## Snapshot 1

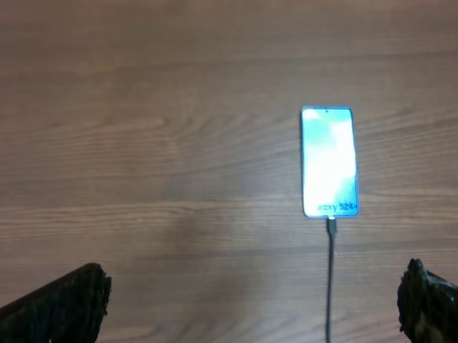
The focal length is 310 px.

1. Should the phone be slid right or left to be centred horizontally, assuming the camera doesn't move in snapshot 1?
left
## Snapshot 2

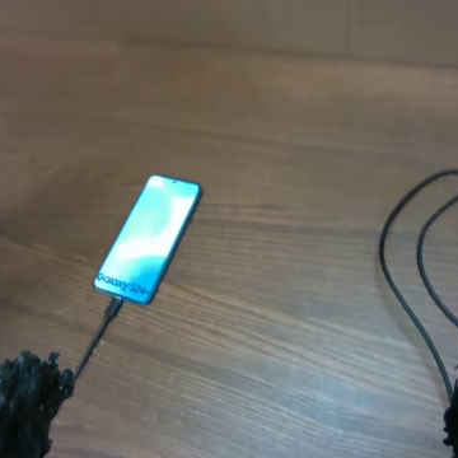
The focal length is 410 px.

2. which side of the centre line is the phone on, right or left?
left
